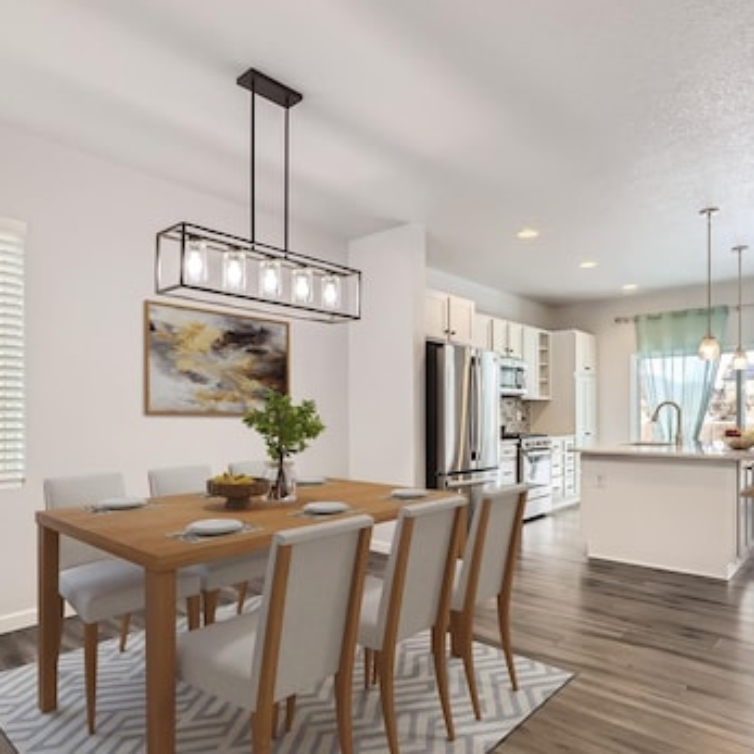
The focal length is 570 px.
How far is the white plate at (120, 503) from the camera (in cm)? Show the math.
Opposite edges: (93, 505), (147, 502)
True size ≈ 22.2 cm
Size in pixels = √((147 - 93)² + (505 - 502)²) = 54 px
Depth = focal length × true size / size in pixels = 570 × 22.2 / 54 = 234.3 cm
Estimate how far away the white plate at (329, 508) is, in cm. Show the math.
Opposite edges: (302, 509), (350, 509)
True size ≈ 19.0 cm
Size in pixels = 350 - 302 = 48 px
Depth = focal length × true size / size in pixels = 570 × 19.0 / 48 = 225.6 cm
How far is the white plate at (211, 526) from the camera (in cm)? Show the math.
Opposite edges: (185, 529), (245, 525)
True size ≈ 19.9 cm
Size in pixels = √((245 - 185)² + (529 - 525)²) = 60 px
Depth = focal length × true size / size in pixels = 570 × 19.9 / 60 = 189.1 cm
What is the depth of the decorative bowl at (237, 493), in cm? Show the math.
Opposite edges: (206, 491), (268, 491)
True size ≈ 25.5 cm
Size in pixels = 268 - 206 = 62 px
Depth = focal length × true size / size in pixels = 570 × 25.5 / 62 = 234.4 cm
